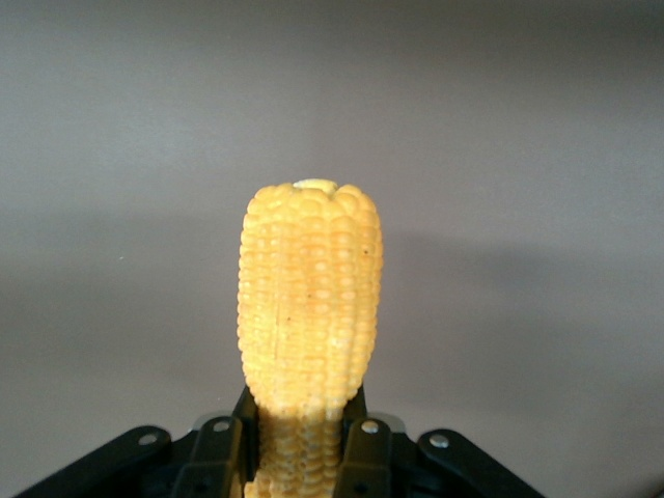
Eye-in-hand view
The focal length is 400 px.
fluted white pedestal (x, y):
No fluted white pedestal visible
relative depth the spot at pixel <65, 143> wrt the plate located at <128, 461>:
Plate not found
